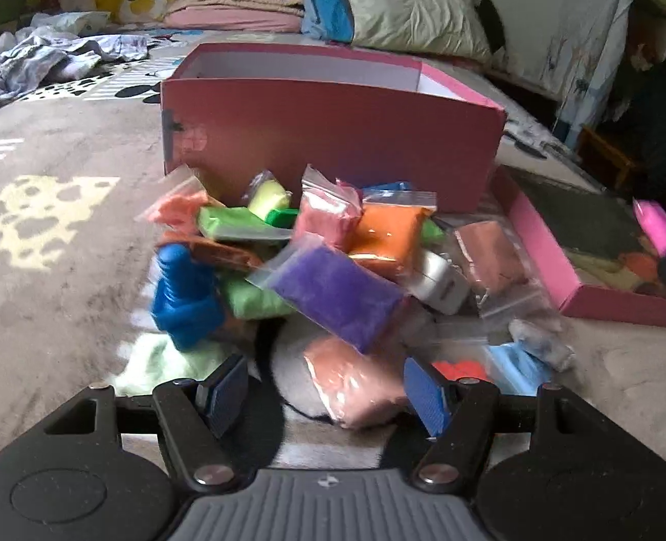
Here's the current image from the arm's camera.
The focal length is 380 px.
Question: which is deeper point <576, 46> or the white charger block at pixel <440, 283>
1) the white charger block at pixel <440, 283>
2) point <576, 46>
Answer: 2

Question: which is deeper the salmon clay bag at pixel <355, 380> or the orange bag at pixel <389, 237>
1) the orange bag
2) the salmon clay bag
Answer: 1

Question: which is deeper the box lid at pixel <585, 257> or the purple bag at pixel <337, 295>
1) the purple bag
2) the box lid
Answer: 2

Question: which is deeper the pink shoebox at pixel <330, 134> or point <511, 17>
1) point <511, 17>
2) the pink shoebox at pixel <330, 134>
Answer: 1

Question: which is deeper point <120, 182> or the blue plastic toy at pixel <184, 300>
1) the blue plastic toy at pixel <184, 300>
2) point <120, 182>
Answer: 2

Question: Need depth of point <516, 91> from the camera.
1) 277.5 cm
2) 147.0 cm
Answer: 2

